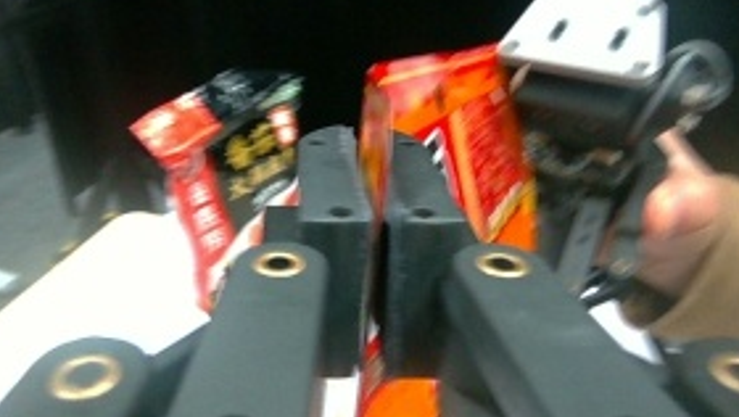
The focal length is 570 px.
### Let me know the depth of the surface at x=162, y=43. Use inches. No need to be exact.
51 inches.

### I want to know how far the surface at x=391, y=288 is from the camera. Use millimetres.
86 millimetres.

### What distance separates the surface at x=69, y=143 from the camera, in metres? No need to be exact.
1.44 metres.

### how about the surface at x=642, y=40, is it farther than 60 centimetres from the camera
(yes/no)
No.

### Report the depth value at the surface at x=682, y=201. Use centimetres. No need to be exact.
25 centimetres.

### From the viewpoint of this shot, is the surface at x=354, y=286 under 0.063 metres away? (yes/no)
No.

